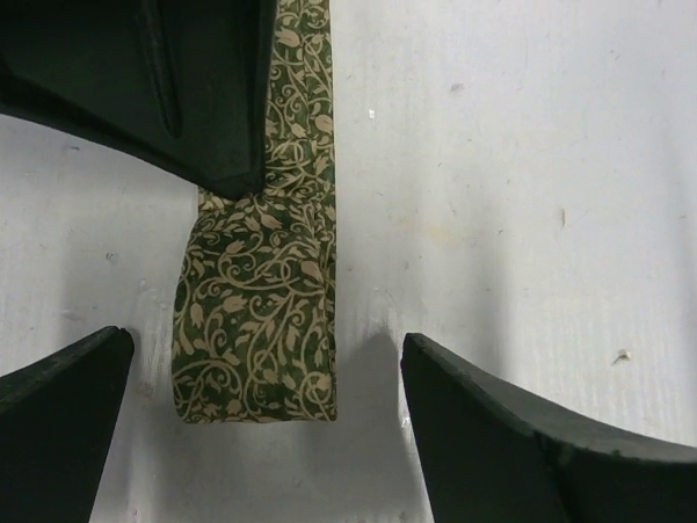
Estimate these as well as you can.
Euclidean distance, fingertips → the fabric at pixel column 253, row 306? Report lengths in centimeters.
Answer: 3.1
